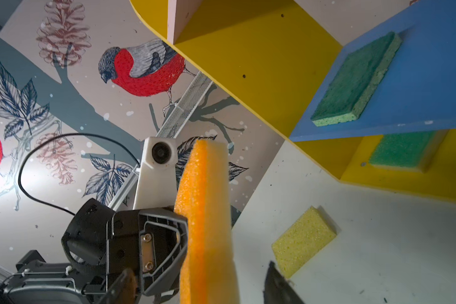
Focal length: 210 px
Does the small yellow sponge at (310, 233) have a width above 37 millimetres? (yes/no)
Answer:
yes
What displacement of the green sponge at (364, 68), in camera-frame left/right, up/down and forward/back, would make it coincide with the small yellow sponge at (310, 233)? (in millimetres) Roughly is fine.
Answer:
left 6, down 239, forward 121
